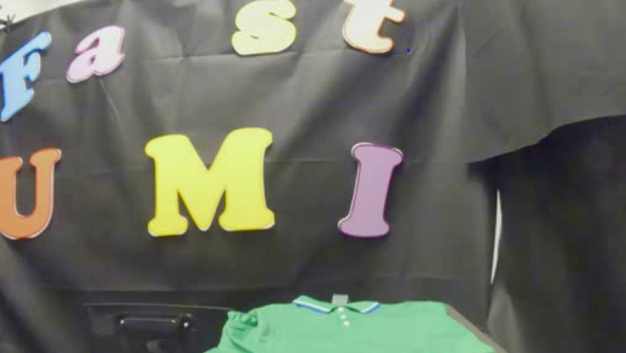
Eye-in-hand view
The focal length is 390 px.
From the camera's point of view, is the green shirt near 349,340 or the point at 334,211 farther away?
point at 334,211
Please tell me the depth of the point at 172,224 as seen from the camera. Measure in inches. No need to be exact. Just the number.
42
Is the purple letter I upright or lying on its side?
The purple letter I is upright.
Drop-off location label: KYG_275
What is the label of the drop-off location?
The drop-off location label is KYG_275.
Are the camera and the point at 454,141 more than 80 inches apart?
No.
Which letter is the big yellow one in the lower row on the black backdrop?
It is the letter M.
Is the point at 289,310 further away from the camera than the point at 398,93?
No.
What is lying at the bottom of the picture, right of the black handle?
It is a green collared shirt.
